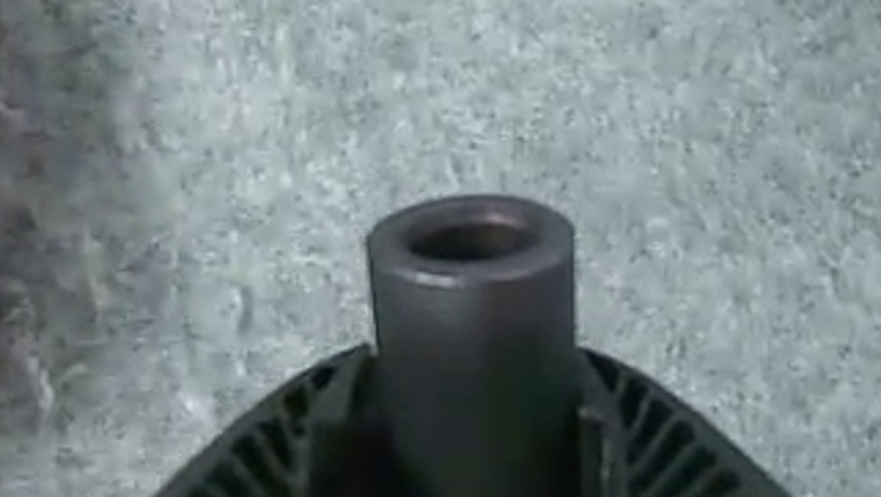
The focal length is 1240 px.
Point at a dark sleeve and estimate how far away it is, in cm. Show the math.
Position in the image: (470, 350)
Edges: (382, 407), (577, 397)
Span in pixels = sqrt((577 - 382)**2 + (407 - 397)**2) = 195 px
Real span ~ 2.0 cm
Depth = focal length * real span / span in pixels = 1240 * 2.0 / 195 = 12.7 cm
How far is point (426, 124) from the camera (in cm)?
28.1
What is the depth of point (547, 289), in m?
0.121
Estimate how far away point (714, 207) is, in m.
0.275
